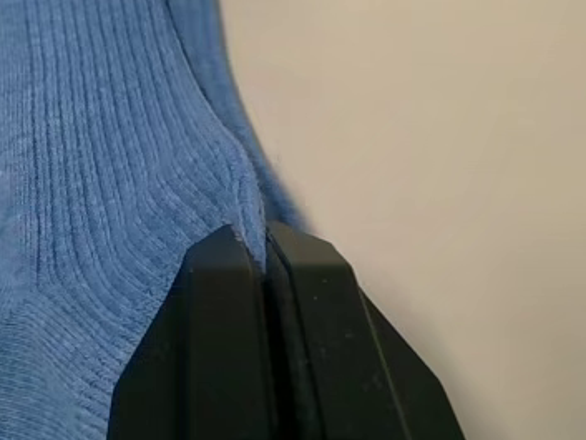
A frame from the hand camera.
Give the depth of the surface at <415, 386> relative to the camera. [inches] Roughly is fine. I'd say 3 inches.
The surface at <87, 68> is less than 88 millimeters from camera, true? nope
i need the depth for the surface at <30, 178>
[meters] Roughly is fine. Depth: 0.12 meters.
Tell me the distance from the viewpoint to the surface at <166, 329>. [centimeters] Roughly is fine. Around 7 centimeters.
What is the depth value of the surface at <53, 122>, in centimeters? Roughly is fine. Around 13 centimeters.
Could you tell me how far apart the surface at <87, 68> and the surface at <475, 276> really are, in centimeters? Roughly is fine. They're about 9 centimeters apart.
